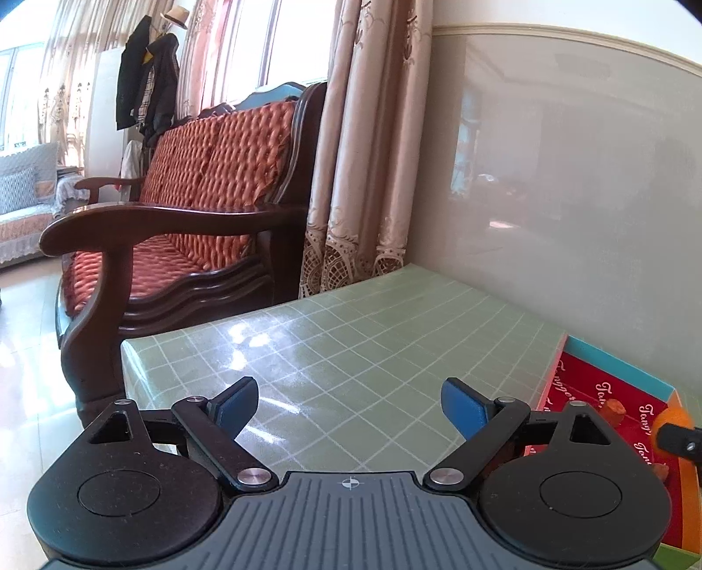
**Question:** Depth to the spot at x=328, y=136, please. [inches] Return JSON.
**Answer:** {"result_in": 21.6}

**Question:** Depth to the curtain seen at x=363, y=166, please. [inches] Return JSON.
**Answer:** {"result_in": 22.0}

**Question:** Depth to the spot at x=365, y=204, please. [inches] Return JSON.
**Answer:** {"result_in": 23.7}

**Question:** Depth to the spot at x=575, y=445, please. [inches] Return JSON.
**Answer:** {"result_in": 2.5}

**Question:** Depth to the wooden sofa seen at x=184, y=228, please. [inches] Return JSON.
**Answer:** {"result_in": 19.8}

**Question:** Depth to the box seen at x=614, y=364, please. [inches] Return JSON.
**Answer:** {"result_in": 10.2}

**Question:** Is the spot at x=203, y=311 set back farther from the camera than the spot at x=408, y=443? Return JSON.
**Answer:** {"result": true}

